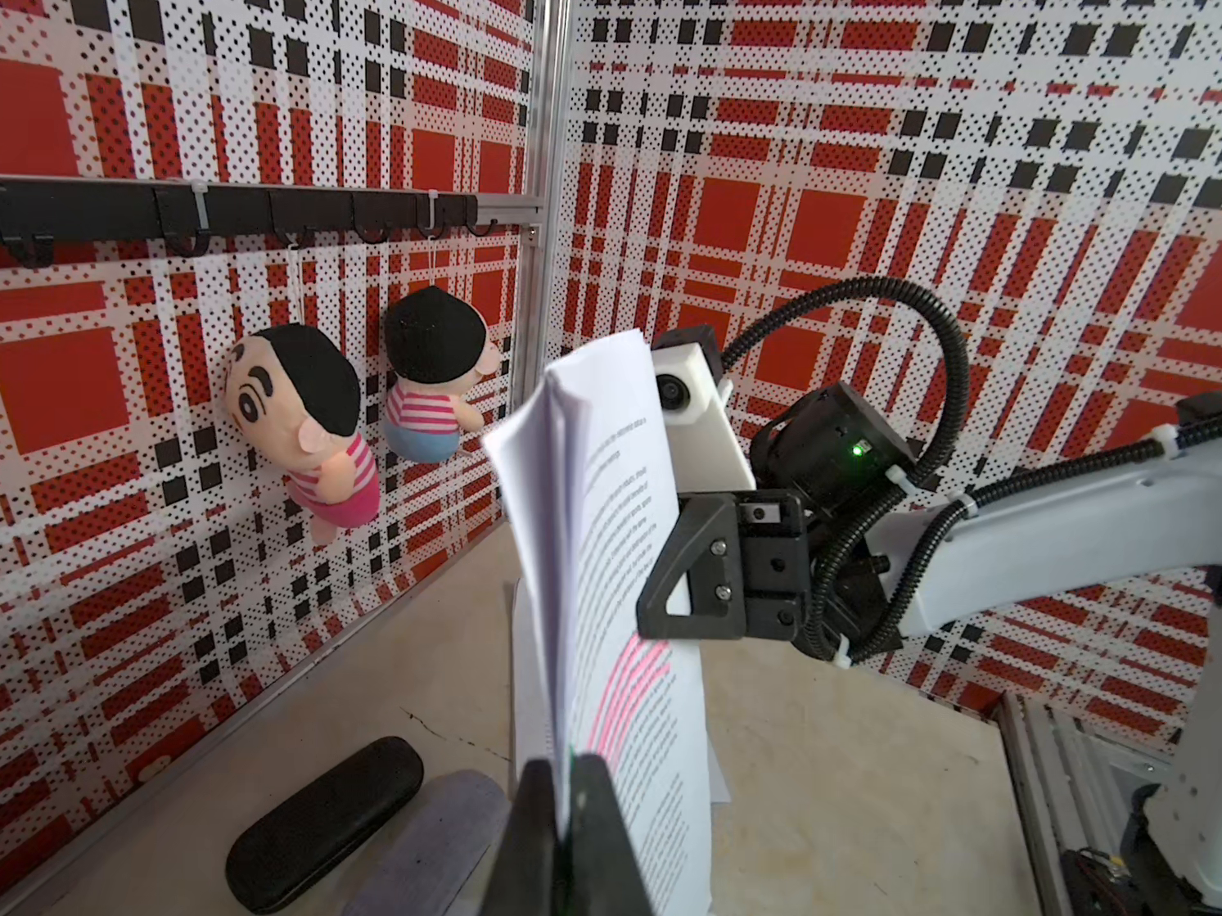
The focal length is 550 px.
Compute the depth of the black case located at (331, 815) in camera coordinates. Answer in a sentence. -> The black case located at (331, 815) has a depth from the camera of 454 mm.
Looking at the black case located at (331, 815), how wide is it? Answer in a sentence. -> To fit around the black case located at (331, 815), the fingers should spread 64 mm.
